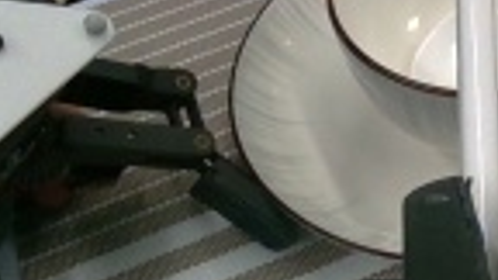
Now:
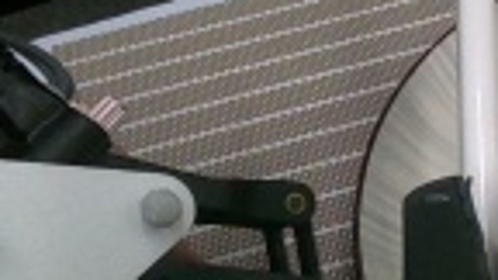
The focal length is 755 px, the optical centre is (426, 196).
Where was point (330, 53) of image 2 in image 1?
[209, 20]
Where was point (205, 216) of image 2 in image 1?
[124, 93]
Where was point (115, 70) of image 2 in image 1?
hidden
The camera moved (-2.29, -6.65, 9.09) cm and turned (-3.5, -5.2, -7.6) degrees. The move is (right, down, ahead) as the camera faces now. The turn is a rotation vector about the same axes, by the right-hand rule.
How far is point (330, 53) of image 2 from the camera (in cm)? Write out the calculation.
In image 1: (209, 20)
Lens distortion: small
Without the rotation = (209, 20) rotated by (3.5, 5.2, 7.6) degrees = (306, -48)
Parallax in y = -48 - 53 = -101 px
Pixels from centre = -48 - 196 = -244 px
Depth = (focal length * move down - pixels from centre * move ahead) / parallax = (755 * (-6.65) - (-244) * 9.09) / (-101) = (-5020.75 - (-2217.96)) / (-101) = -2802.79 / (-101) = 27.8 cm
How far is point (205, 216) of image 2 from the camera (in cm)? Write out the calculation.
In image 1: (124, 93)
Lens distortion: small
Without the rotation = (124, 93) rotated by (3.5, 5.2, 7.6) degrees = (217, 16)
Parallax in y = 16 - 216 = -200 px
Pixels from centre = 16 - 196 = -180 px
Depth = (focal length * move down - pixels from centre * move ahead) / parallax = (755 * (-6.65) - (-180) * 9.09) / (-200) = (-5020.75 - (-1636.2)) / (-200) = -3384.55 / (-200) = 16.9 cm
